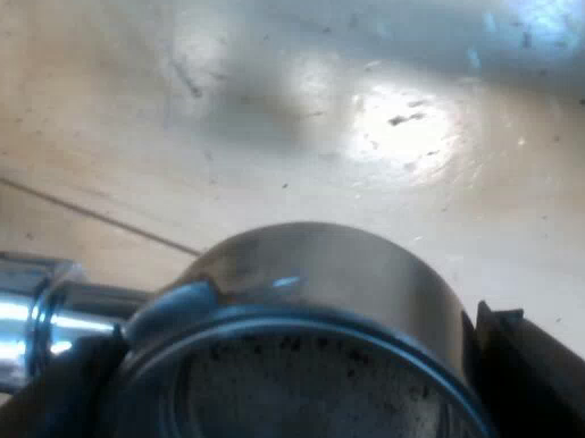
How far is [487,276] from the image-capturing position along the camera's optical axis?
0.822ft

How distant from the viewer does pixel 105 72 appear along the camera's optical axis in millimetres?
295

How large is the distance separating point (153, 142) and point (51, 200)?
2.74 inches

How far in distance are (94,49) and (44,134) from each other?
0.052 meters

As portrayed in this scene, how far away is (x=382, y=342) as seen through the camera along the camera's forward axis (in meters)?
0.090

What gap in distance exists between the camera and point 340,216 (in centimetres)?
26.9

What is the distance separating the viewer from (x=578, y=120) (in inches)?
8.74

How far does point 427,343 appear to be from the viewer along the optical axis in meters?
0.094

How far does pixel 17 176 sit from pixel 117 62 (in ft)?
0.284

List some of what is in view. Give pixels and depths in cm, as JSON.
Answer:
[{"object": "holder", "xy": [304, 279], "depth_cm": 9.7}]

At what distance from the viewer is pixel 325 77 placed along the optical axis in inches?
10.00

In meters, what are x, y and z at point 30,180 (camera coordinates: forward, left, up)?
(0.333, 0.125, 0.018)

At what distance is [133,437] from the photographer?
0.107m

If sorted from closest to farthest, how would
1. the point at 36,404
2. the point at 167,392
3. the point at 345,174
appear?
the point at 36,404
the point at 167,392
the point at 345,174

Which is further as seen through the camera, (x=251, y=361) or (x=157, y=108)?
(x=157, y=108)

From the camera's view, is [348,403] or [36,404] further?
[348,403]

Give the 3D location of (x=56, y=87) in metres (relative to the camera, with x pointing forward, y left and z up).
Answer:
(0.310, 0.104, 0.058)

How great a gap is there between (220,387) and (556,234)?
0.159m
